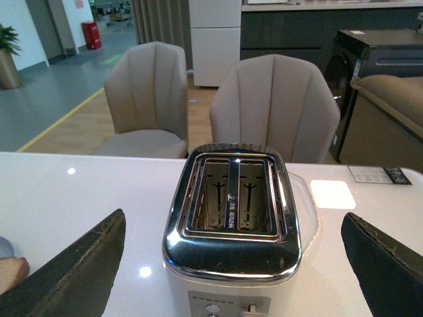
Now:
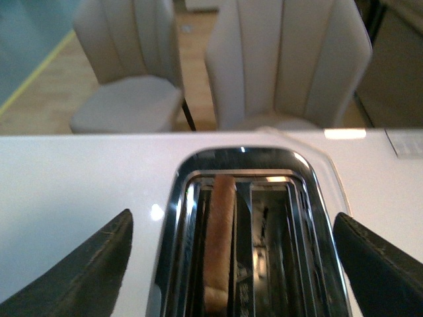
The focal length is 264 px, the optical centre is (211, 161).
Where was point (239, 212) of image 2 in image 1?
[231, 173]
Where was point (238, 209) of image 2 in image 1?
[230, 171]
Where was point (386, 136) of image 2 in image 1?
[348, 169]
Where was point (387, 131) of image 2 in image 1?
[349, 166]
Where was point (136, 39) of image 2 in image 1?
[153, 99]
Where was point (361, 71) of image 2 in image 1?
[333, 130]
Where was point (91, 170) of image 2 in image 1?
[112, 180]
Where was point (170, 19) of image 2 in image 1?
[183, 84]
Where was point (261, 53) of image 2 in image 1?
[254, 113]
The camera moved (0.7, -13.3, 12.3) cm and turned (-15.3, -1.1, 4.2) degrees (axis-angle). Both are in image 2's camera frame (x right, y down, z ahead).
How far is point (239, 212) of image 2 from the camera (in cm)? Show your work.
Same point in image 1: (231, 173)
Lens distortion: small
Without the rotation = (231, 173) rotated by (15.3, 1.1, -4.2) degrees = (235, 100)
Shift in y = 100 - 212 = -112 px
Pixels from centre = 100 - 161 = -61 px
Depth = (focal length · move down - pixels from centre · move ahead) / shift = (264 · (-13.3) - (-61) · 12.3) / (-112) = (-3511.2 - (-750.3)) / (-112) = -2760.9 / (-112) = 24.7 cm
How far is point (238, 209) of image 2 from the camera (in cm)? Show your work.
Same point in image 1: (230, 171)
Lens distortion: small
Without the rotation = (230, 171) rotated by (15.3, 1.1, -4.2) degrees = (234, 98)
Shift in y = 98 - 209 = -111 px
Pixels from centre = 98 - 161 = -63 px
Depth = (focal length · move down - pixels from centre · move ahead) / shift = (264 · (-13.3) - (-63) · 12.3) / (-111) = (-3511.2 - (-774.9)) / (-111) = -2736.3 / (-111) = 24.7 cm
